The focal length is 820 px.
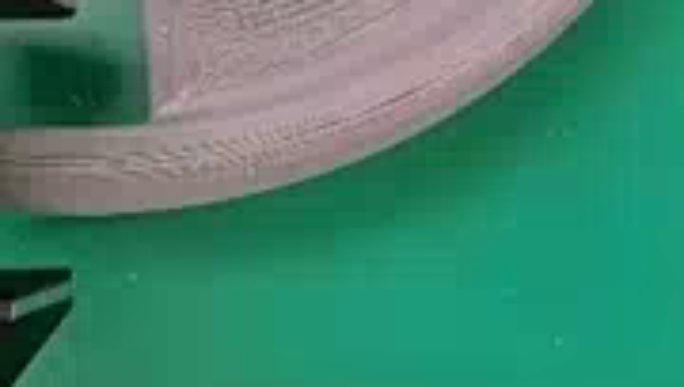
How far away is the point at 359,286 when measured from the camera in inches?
8.65

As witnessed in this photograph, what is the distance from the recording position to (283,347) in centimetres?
21.8

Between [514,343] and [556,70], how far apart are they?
0.077m

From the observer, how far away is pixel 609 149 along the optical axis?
226 millimetres

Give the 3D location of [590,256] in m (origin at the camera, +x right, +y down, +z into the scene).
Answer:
(0.070, 0.018, 0.226)

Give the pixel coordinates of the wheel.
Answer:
(366, 89)

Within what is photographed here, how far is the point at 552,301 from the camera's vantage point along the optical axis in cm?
22.5

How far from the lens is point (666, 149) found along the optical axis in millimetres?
228

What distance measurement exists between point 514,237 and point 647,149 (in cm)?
4.6

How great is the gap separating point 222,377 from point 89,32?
96mm

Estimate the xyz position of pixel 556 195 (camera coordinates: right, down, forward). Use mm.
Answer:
(60, 1, 225)

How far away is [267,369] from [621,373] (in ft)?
0.321

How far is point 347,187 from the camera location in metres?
0.219

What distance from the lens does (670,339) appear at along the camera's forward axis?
0.751 ft

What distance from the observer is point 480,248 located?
223 mm
